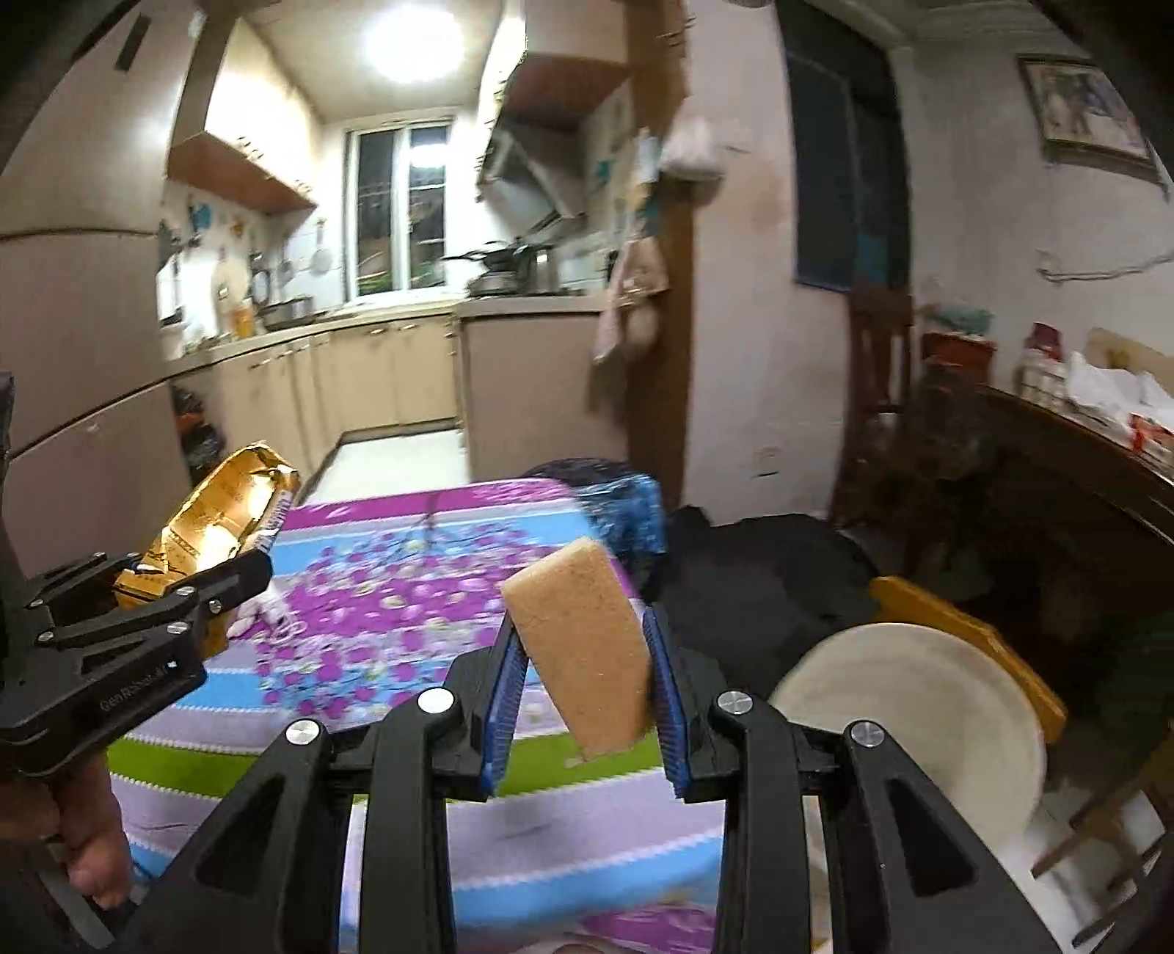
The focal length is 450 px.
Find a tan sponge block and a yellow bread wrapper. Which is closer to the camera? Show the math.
Tan sponge block: at (572, 614), depth ≈ 10.4 cm
Yellow bread wrapper: at (238, 508), depth ≈ 15.0 cm
Comparison: 10.4 < 15.0
Closer to the camera: tan sponge block
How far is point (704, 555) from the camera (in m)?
1.12
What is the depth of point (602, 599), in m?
0.10
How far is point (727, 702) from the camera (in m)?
0.07
